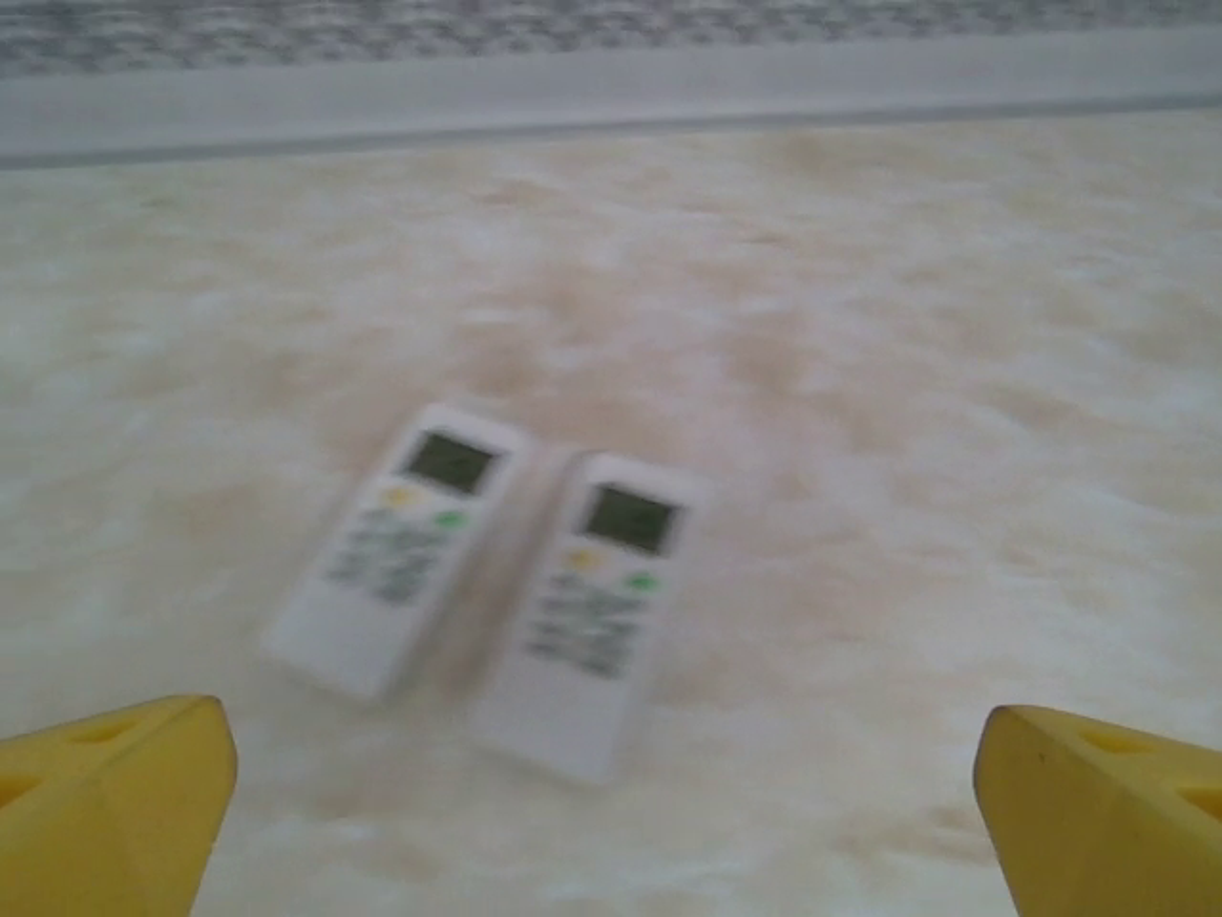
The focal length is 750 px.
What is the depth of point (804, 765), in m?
0.266
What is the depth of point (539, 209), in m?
0.443
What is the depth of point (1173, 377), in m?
0.370
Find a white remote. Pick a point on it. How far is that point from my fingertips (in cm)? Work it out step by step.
Where the fingertips would meet: pixel (604, 739), depth: about 9.4 cm
White remote: pixel (375, 591), depth: about 28.6 cm
Ahead = object depth - fingertip depth = 28.6 - 9.4 = 19.2 cm
Right of the fingertips: about -8.6 cm
Down from the fingertips: about 1.4 cm
Straight-line distance = sqrt(ahead^2 + right^2 + down^2) = sqrt(19.2^2 + (-8.6)^2 + 1.4^2) = 21.1 cm
